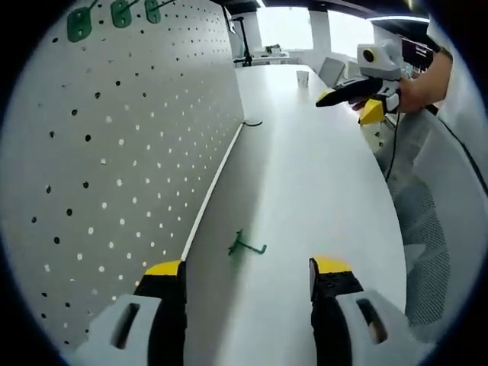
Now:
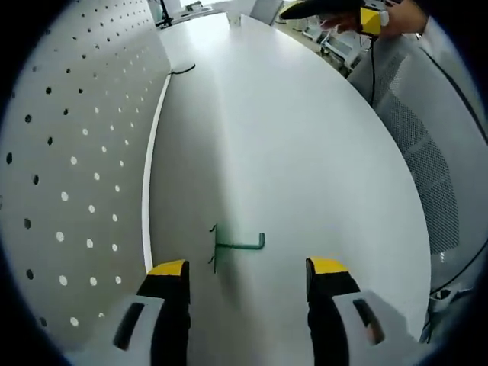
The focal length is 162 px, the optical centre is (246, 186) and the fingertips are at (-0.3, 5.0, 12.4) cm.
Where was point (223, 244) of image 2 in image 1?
[241, 242]
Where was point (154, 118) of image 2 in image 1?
[221, 162]
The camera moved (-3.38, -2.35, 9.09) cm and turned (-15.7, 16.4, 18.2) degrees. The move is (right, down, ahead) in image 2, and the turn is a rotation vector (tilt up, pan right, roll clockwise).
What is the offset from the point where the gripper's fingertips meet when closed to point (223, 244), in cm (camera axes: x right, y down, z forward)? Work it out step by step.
Same point in image 1: (241, 242)
Lens distortion: small
With the camera's turn undone = (241, 242) rotated by (15.7, -16.4, -18.2) degrees = (206, 203)
Parallax in y = 203 − 244 = -41 px
Pixels from centre = 203 − 186 = 17 px
Depth = (focal length × move down − pixels from centre × move ahead) / parallax = (162 × (-2.35) − 17 × 9.09) / (-41) = (-380.7 − 154.53) / (-41) = -535.23 / (-41) = 13.1 cm
Right of the camera ≈ -1.9 cm
Down from the camera ≈ 5.0 cm
Offset = (right, down, depth) − fingertips = (-1.9, 5.0, 13.1) − (-0.3, 5.0, 12.4) = (-1.6, 0.0, 0.7) cm
If I closed now, would that point be between the fingertips? maybe
